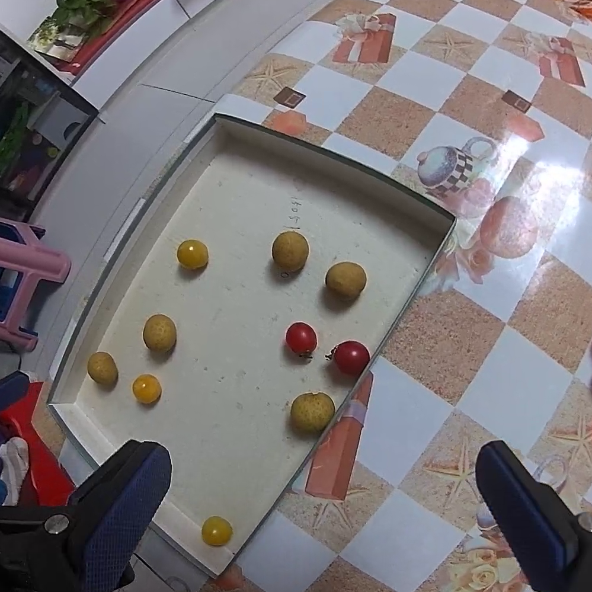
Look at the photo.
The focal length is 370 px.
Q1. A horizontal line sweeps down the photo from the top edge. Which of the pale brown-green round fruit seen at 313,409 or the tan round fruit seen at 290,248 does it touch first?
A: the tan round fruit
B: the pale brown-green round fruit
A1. A

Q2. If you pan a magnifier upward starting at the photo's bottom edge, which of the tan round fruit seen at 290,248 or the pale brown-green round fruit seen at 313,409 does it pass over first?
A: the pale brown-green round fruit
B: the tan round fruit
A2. A

